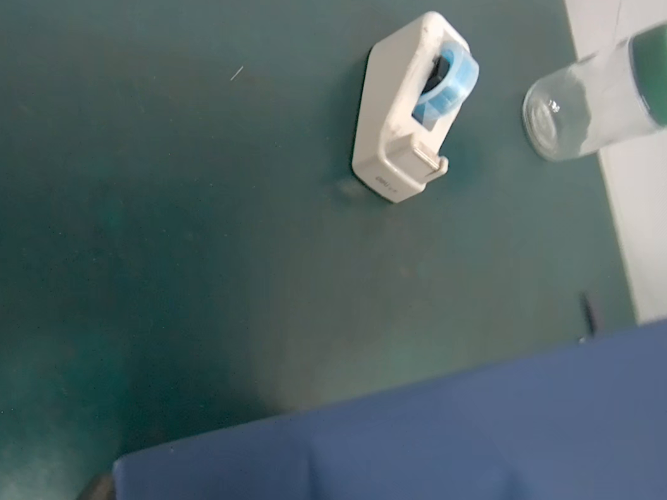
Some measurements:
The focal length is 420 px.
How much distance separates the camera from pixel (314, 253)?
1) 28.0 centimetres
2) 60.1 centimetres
1

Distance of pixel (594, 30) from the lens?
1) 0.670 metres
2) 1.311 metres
1

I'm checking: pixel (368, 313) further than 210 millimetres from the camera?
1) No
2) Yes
2

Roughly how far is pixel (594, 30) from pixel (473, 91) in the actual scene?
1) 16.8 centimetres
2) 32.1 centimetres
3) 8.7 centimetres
2

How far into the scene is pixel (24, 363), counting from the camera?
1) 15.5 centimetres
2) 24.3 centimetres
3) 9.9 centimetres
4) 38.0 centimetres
1

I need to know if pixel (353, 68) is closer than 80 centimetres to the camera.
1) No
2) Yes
2

